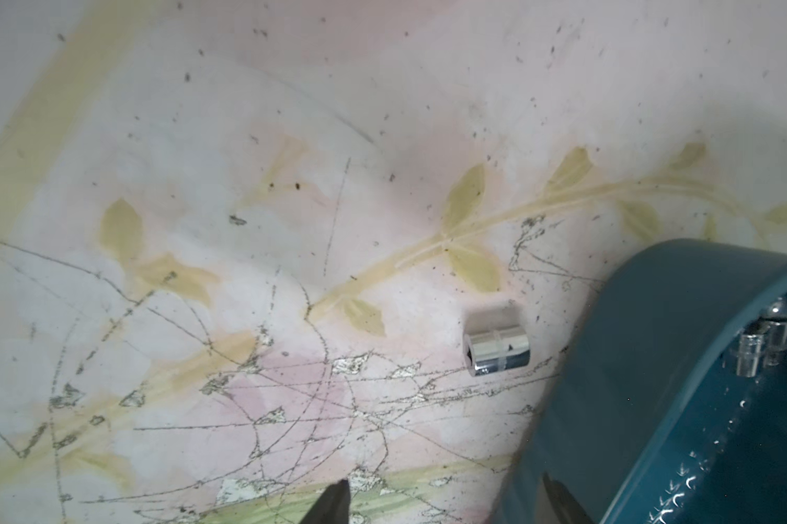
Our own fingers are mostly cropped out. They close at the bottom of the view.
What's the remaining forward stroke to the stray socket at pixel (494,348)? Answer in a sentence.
Only counting the approach direction, the stray socket at pixel (494,348) is forward of the fingertip plane by 76 mm.
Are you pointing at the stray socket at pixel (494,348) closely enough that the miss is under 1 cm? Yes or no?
no
